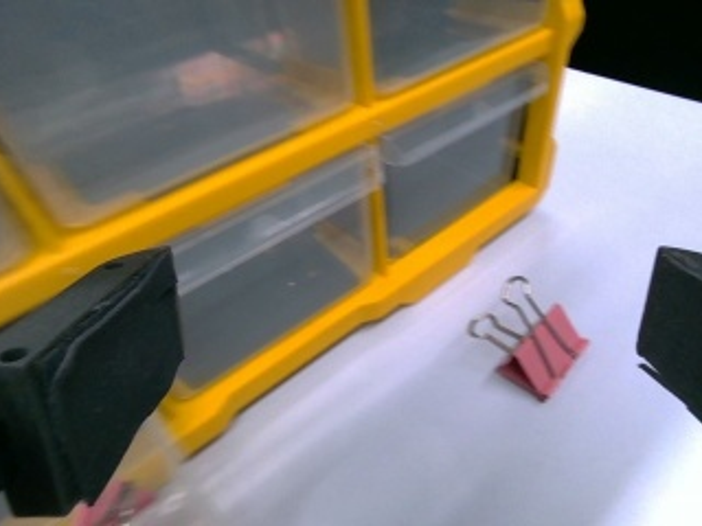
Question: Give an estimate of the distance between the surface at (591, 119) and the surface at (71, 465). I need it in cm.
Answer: 44.3

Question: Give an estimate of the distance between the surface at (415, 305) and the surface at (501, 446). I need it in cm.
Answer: 9.1

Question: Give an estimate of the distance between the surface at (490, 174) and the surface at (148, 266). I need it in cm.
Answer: 23.4

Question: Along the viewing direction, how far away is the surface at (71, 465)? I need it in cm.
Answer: 6.6

